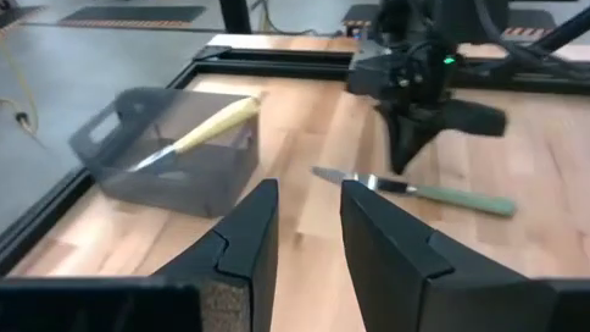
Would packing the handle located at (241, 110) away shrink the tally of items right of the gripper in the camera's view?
no
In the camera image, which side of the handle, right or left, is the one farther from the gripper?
left
